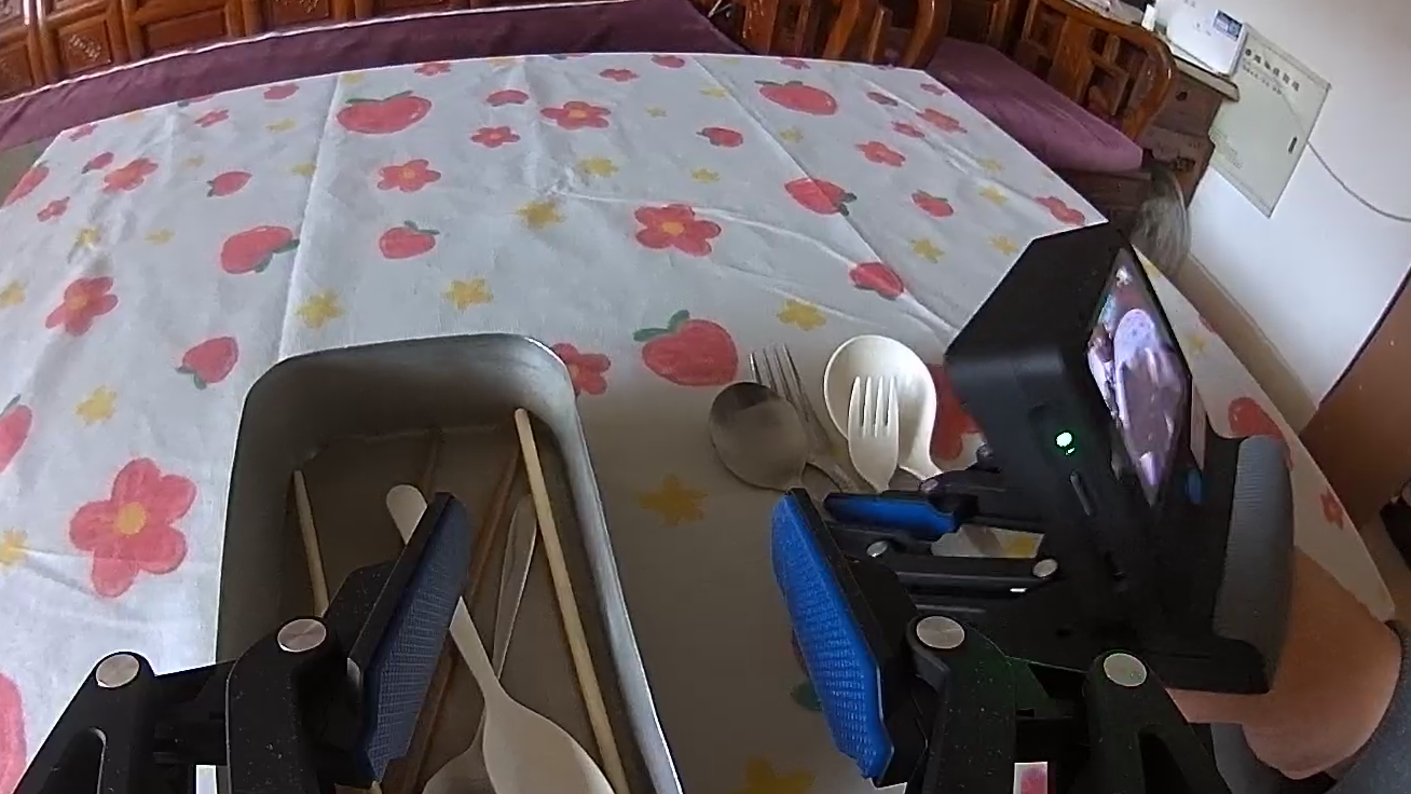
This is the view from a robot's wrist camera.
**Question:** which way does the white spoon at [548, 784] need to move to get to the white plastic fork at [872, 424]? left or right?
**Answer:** right

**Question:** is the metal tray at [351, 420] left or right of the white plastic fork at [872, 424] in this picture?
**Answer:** left

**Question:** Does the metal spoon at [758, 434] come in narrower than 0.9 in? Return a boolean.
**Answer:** False

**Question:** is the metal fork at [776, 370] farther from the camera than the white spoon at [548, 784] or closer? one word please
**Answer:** farther

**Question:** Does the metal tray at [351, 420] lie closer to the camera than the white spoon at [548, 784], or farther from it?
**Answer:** farther

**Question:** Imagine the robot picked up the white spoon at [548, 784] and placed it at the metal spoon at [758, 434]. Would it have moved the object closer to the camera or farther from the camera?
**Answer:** farther

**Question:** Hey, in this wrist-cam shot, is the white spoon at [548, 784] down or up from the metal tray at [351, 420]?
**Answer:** down

